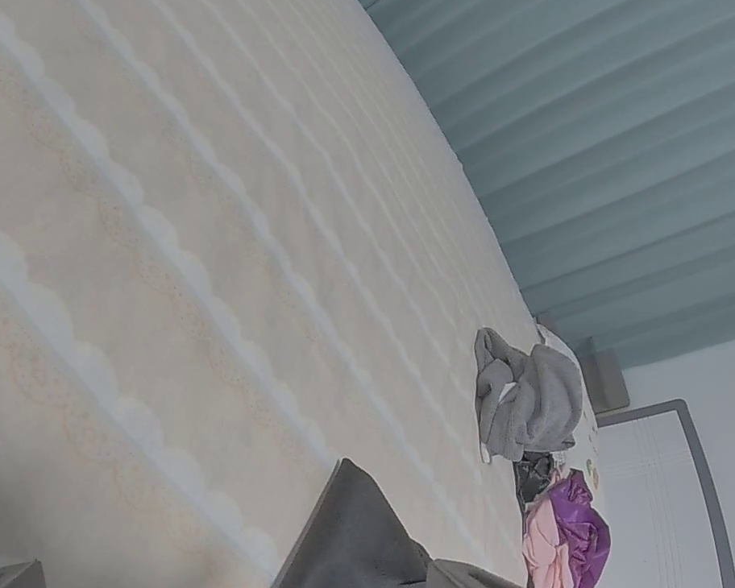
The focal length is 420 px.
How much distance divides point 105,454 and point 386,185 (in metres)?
0.459

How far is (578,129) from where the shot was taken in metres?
1.432

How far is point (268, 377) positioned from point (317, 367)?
0.049m

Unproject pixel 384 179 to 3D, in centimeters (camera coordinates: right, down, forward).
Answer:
(2.3, -14.1, 52.8)

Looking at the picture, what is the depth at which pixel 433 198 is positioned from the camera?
0.739 metres

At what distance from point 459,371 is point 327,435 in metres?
0.303

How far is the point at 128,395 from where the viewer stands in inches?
5.60

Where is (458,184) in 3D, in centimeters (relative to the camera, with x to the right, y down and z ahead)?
(23.1, -27.2, 107.3)

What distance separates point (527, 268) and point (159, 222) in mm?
1685

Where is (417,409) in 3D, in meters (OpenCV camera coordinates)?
(0.047, 0.101, 0.373)

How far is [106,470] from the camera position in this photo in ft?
0.400

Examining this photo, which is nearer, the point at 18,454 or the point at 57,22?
the point at 18,454

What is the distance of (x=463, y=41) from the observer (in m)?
1.394

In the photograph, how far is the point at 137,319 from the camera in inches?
6.29

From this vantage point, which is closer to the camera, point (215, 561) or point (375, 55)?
point (215, 561)

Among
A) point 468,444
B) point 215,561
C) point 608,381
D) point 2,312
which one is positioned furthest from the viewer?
point 608,381

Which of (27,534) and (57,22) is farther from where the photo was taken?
(57,22)

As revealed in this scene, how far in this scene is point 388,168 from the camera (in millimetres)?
562

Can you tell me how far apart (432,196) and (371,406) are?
0.504m

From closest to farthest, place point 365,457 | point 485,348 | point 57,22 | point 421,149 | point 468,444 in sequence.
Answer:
1. point 57,22
2. point 365,457
3. point 468,444
4. point 485,348
5. point 421,149

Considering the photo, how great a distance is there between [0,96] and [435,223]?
59.6cm

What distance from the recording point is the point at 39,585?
0.062 metres

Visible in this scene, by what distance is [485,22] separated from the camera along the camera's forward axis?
4.421 feet
